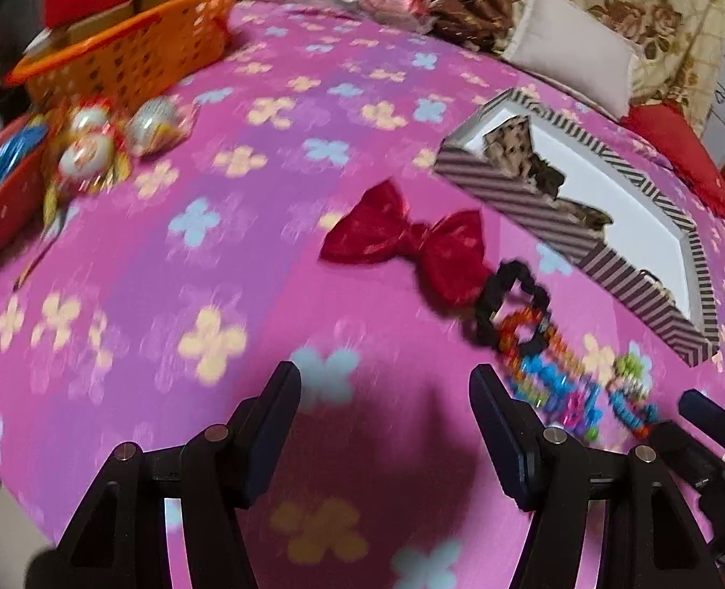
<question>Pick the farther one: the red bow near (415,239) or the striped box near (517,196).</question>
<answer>the striped box</answer>
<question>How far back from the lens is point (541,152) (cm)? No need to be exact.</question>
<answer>about 32 centimeters</answer>
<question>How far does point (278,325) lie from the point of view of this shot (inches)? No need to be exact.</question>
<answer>about 7 inches</answer>
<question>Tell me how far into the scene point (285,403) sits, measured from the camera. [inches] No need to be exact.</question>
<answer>about 4 inches</answer>
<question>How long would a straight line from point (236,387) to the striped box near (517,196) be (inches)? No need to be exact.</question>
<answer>about 9 inches</answer>
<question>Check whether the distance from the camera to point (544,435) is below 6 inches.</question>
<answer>yes</answer>
